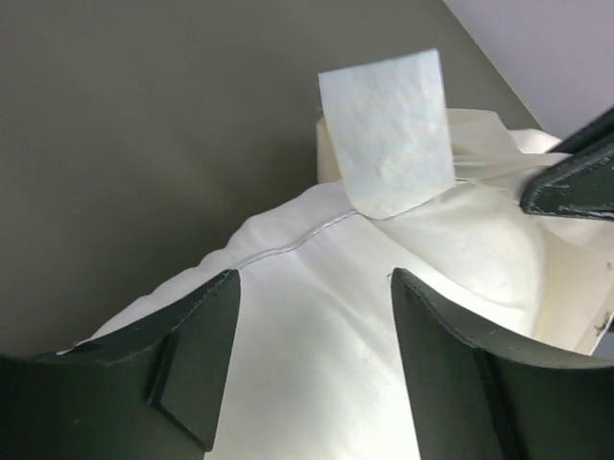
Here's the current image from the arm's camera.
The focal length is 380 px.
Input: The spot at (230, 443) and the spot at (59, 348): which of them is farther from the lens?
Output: The spot at (59, 348) is further.
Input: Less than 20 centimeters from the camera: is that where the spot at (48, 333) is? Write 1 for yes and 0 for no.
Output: 0
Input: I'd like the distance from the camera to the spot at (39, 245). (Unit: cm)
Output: Around 32.4 centimeters.
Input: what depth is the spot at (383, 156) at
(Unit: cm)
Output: That's 15.5 centimeters.
